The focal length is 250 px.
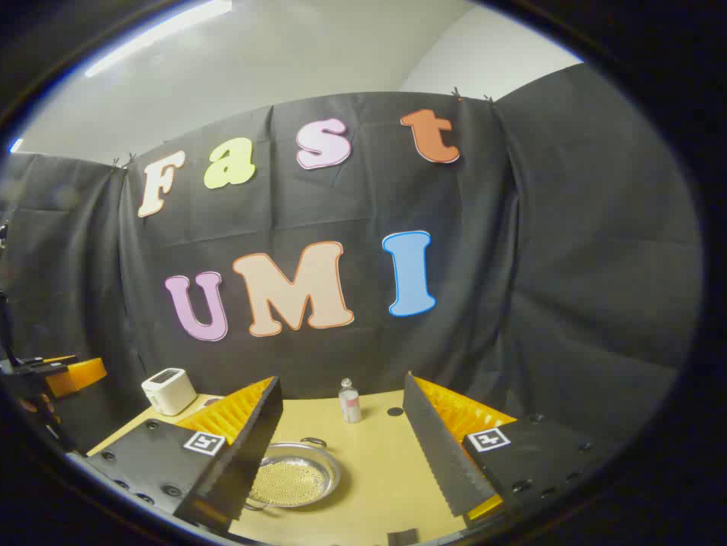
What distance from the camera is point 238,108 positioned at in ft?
2.496

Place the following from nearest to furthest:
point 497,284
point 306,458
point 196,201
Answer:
point 306,458 → point 196,201 → point 497,284

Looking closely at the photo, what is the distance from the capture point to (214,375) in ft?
2.498

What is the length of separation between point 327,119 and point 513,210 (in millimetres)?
819

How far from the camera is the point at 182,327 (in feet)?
2.425

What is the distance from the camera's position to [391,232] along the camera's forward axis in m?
0.800

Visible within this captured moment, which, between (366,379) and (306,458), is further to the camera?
(366,379)

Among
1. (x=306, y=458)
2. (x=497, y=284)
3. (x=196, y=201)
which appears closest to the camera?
(x=306, y=458)

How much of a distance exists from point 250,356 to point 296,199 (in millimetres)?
653

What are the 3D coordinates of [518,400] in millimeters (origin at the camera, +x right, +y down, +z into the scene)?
(641, 565, 702)

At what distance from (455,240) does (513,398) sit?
77.2cm

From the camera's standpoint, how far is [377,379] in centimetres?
82.9

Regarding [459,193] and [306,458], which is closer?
[306,458]

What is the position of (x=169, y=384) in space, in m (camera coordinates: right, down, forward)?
(-0.716, 0.475, 0.594)

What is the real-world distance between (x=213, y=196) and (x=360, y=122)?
0.636 meters

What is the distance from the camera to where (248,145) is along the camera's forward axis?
709 millimetres

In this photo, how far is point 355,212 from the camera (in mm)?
785

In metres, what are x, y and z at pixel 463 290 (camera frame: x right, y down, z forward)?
(0.363, 0.070, 0.822)

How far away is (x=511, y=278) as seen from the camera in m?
0.829

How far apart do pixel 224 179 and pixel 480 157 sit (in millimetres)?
982

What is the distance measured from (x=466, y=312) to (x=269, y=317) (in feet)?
2.306

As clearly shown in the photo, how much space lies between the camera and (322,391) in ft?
2.657
